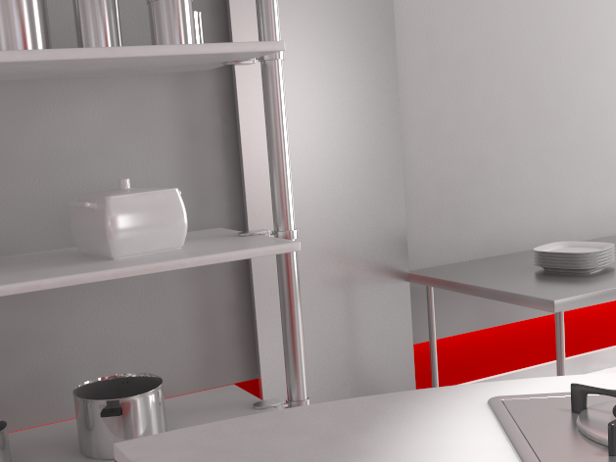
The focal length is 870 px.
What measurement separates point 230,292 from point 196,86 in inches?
26.1

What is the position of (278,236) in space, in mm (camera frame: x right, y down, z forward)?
(-85, 16, 2496)

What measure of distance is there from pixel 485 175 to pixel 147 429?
5.47 ft

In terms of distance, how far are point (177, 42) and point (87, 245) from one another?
574mm

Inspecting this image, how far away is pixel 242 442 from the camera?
952mm

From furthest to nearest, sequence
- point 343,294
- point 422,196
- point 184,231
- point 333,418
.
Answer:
1. point 422,196
2. point 343,294
3. point 184,231
4. point 333,418

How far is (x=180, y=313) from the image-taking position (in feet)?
8.94

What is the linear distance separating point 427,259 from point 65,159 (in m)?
1.35

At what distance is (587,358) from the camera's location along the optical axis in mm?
3988

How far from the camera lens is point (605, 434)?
877 mm

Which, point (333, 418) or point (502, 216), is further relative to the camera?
point (502, 216)

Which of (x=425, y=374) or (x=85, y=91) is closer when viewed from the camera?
(x=85, y=91)

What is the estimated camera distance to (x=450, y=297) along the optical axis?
323 centimetres

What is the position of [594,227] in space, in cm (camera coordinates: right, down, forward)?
(115, -1, 356)

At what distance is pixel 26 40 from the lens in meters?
2.01

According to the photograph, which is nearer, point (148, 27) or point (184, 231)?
point (184, 231)

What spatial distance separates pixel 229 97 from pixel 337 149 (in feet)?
1.30

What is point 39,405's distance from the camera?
253 cm

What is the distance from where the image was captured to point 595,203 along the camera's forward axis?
355 centimetres

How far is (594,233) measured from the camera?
3558 millimetres

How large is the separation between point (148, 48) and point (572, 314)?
2604mm

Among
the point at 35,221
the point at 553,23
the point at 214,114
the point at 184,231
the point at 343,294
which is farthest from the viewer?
the point at 553,23

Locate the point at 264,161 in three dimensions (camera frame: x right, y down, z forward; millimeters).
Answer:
(-137, -218, 2752)
